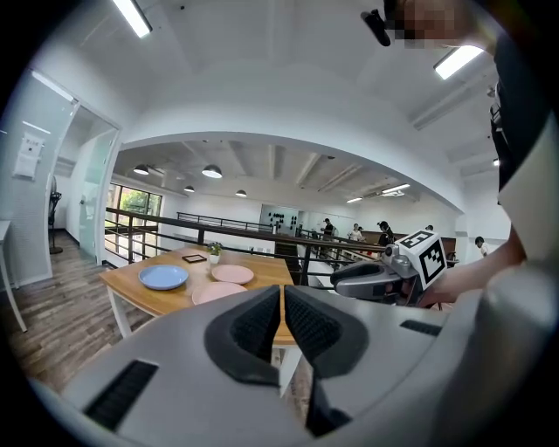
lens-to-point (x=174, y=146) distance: 11.2 feet
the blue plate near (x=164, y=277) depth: 1.7 feet
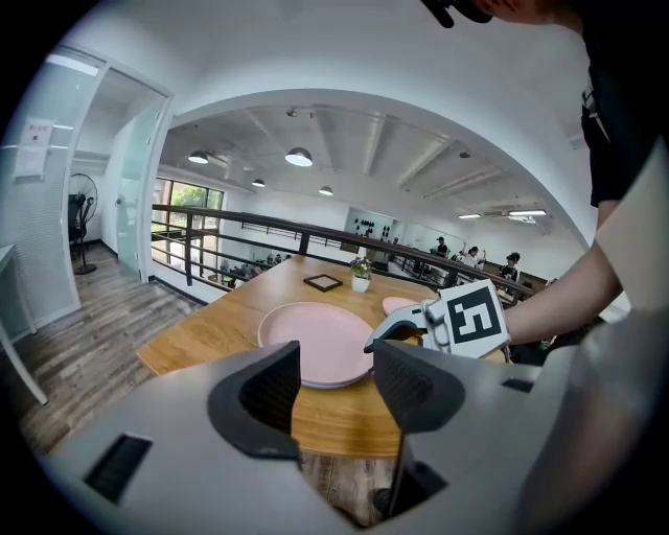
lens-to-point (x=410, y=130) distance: 8.7 feet
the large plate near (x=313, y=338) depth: 1.1 feet
